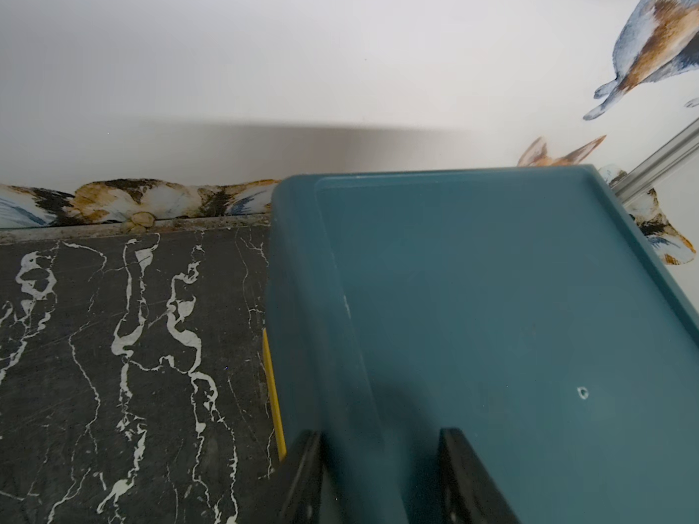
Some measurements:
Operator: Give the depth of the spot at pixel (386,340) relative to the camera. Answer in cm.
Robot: 10.5 centimeters
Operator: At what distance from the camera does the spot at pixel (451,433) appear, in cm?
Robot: 9.0 centimeters
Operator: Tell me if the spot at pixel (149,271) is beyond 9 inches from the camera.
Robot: Yes
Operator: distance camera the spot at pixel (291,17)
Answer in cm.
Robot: 23.3 centimeters
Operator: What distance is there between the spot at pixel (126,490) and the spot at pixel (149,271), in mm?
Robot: 160 millimeters
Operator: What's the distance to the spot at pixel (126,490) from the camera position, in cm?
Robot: 25.1 centimeters
